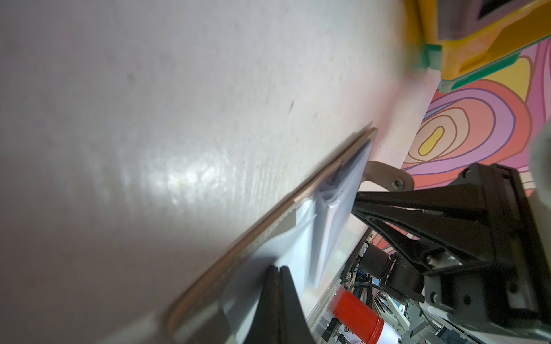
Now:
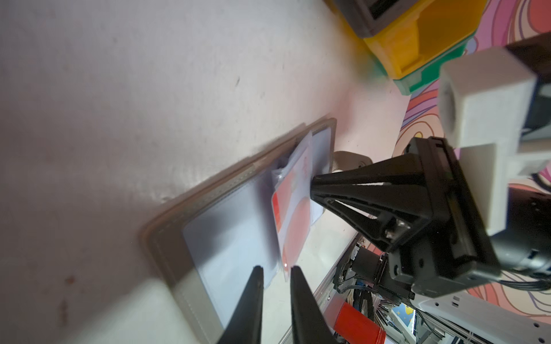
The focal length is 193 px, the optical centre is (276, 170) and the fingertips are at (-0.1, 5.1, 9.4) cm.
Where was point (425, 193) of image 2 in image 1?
[487, 233]
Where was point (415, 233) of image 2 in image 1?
[466, 269]
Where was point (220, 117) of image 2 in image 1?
[266, 155]
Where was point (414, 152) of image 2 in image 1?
[476, 181]
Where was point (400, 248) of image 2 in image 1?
[441, 275]
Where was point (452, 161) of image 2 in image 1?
[520, 197]
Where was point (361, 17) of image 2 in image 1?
[459, 17]
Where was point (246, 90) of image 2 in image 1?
[298, 115]
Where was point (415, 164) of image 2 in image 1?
[478, 198]
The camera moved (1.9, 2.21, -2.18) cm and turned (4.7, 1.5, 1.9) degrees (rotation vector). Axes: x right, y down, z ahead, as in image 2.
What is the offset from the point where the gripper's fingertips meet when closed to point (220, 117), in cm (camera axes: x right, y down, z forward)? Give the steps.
Same point in image 1: (266, 155)
Lens distortion: small
With the camera's turn undone = (266, 155) rotated by (-4.7, -1.5, -1.9) degrees = (261, 171)
Disparity in y = 171 - 117 = 54 px
Pixels from centre = 171 - 170 = 1 px
Depth = (focal length * move down - pixels from centre * move ahead) / disparity = (193 * 2.21 - 1 * (-2.18)) / 54 = (426.53 - (-2.18)) / 54 = 428.71 / 54 = 7.9 cm
Right of the camera: about -2.3 cm
Down from the camera: about -2.0 cm
Offset = (right, down, depth) - fingertips = (-2.3, -2.0, 7.9) - (-0.1, 5.1, 9.4) = (-2.2, -7.1, -1.5) cm
Between the fingers? no
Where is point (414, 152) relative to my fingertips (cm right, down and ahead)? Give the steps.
Same point in image 1: (476, 181)
Lens distortion: small
With the camera's turn undone = (476, 181) rotated by (-4.7, -1.5, -1.9) degrees = (468, 190)
Disparity in x = 468 - 414 = 54 px
Pixels from centre = 468 - 276 = 192 px
Depth = (focal length * move right - pixels from centre * move ahead) / disparity = (193 * 1.9 - 192 * (-2.18)) / 54 = (366.7 - (-418.56)) / 54 = 785.26 / 54 = 14.5 cm
Right of the camera = (x - centre x) * depth / focal length = (414 - 276) * 14.5 / 193 = 10.4 cm
Down from the camera = (y - centre y) * depth / focal length = (152 - 170) * 14.5 / 193 = -1.4 cm
Offset = (right, down, depth) - fingertips = (10.4, -1.4, 14.5) - (-0.1, 5.1, 9.4) = (10.5, -6.5, 5.1) cm
Between the fingers? no
